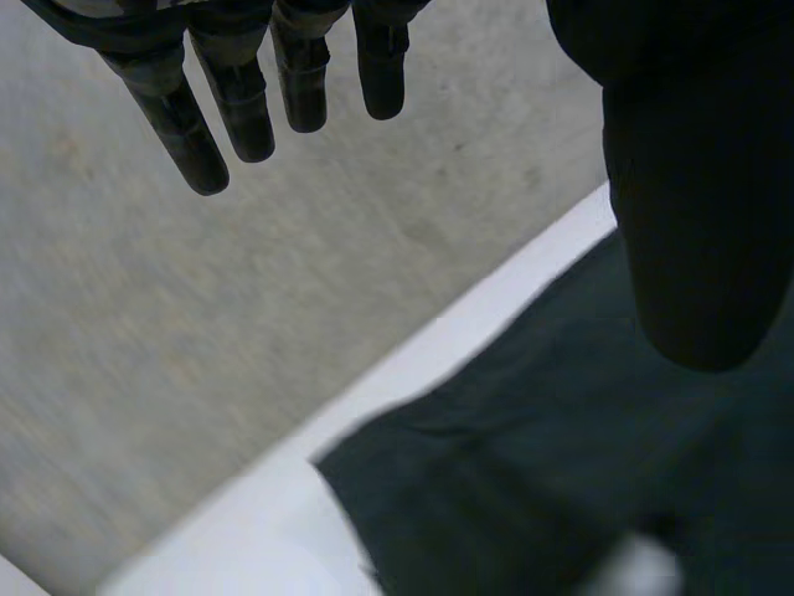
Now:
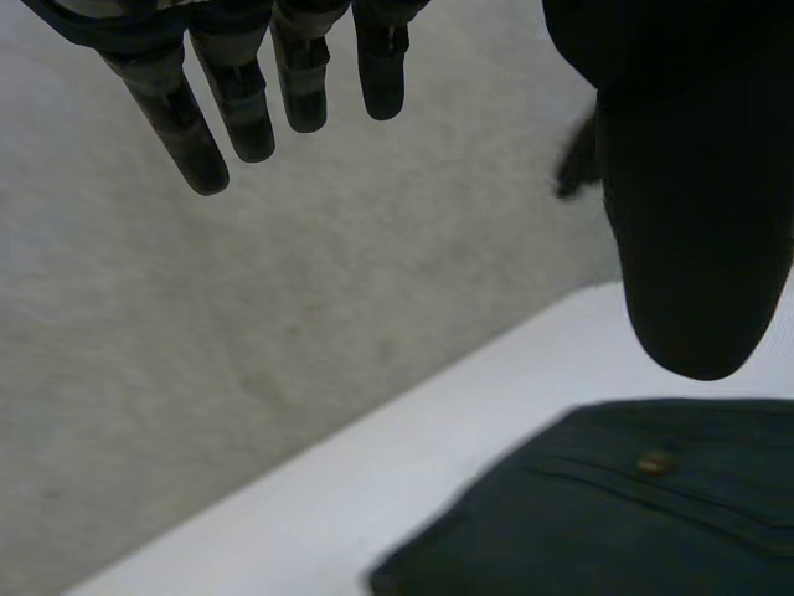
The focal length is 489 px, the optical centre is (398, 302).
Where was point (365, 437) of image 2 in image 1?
[531, 263]
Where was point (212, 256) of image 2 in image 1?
[352, 112]
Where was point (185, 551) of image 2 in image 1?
[394, 380]
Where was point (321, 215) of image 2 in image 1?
[446, 45]
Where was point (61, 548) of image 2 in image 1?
[295, 388]
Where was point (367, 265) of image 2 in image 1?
[501, 90]
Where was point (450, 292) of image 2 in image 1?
[593, 103]
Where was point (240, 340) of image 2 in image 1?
[394, 192]
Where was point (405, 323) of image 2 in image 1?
[549, 146]
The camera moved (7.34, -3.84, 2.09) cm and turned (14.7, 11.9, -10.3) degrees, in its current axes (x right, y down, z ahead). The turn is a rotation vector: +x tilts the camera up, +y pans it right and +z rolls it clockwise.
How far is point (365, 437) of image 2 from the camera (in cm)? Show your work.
Same point in image 1: (531, 263)
Lens distortion: small
Corrected for the turn = (531, 263) rotated by (-14.7, -11.9, 10.3) degrees = (421, 404)
Shift in x = 421 - 365 = 56 px
Pixels from centre = 421 - 398 = 23 px
Depth = (focal length · move right - pixels from centre · move ahead) / shift = (489 · 7.34 - 23 · 2.09) / 56 = (3589.26 - 48.07) / 56 = 3541.19 / 56 = 63.2 cm
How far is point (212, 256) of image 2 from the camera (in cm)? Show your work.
Same point in image 1: (352, 112)
Lens distortion: small
Corrected for the turn = (352, 112) rotated by (-14.7, -11.9, 10.3) degrees = (276, 228)
Shift in x = 276 - 212 = 64 px
Pixels from centre = 276 - 398 = -122 px
Depth = (focal length · move right - pixels from centre · move ahead) / shift = (489 · 7.34 - (-122) · 2.09) / 64 = (3589.26 - (-254.98)) / 64 = 3844.24 / 64 = 60.1 cm
